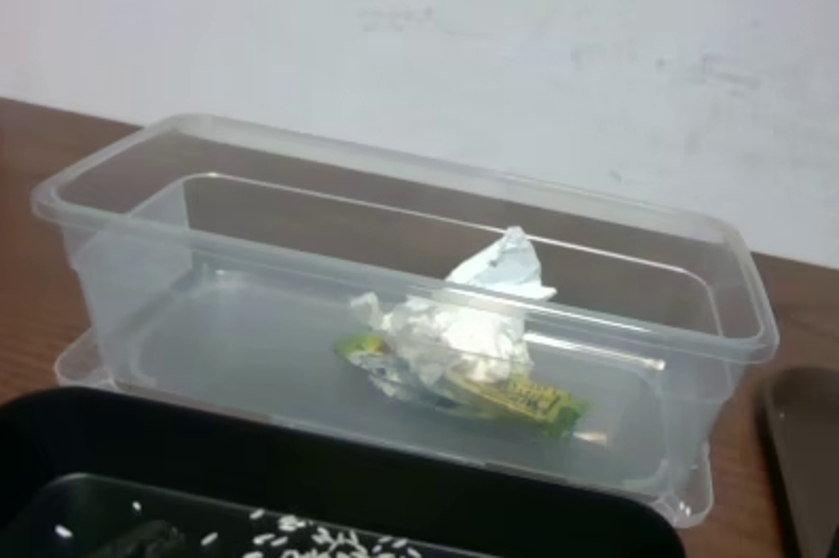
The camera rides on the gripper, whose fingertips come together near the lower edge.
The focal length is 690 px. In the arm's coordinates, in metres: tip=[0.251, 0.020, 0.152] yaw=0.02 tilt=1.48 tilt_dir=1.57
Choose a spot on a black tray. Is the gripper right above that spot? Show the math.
Black tray: at (77, 451)
Spot straight below the gripper: below the picture
Error right in the picture ≈ -0.153 m
Error up in the picture ≈ 0.147 m
Picture right, in the arm's axes = (cos(yaw), sin(yaw)) = (cos(0.02), sin(0.02)) = (1.000, 0.020)
Picture up, in the arm's axes = (-sin(yaw), cos(yaw)) = (-0.020, 1.000)
Move = error right × picture right + error up × picture up = -0.153 × (1.000, 0.020) + 0.147 × (-0.020, 1.000) = (-0.156, 0.144) m
Target = tip + move = (0.251, 0.020) + (-0.156, 0.144) = (0.095, 0.164) m
Length of the move = √((-0.156)² + 0.144²) = 0.212 m
Lined up (within 0.02 m)? 0.212 ≥ 0.02, so no
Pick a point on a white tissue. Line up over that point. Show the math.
White tissue: at (444, 335)
Spot straight below the gripper: below the picture
Error right in the picture ≈ -0.011 m
Error up in the picture ≈ 0.173 m
Picture right, in the arm's axes = (cos(yaw), sin(yaw)) = (cos(0.02), sin(0.02)) = (1.000, 0.020)
Picture up, in the arm's axes = (-sin(yaw), cos(yaw)) = (-0.020, 1.000)
Move = error right × picture right + error up × picture up = -0.011 × (1.000, 0.020) + 0.173 × (-0.020, 1.000) = (-0.014, 0.173) m
Target = tip + move = (0.251, 0.020) + (-0.014, 0.173) = (0.237, 0.193) m
Length of the move = √((-0.014)² + 0.173²) = 0.174 m
Lined up before the move (within 0.02 m)? 0.174 ≥ 0.02, so no
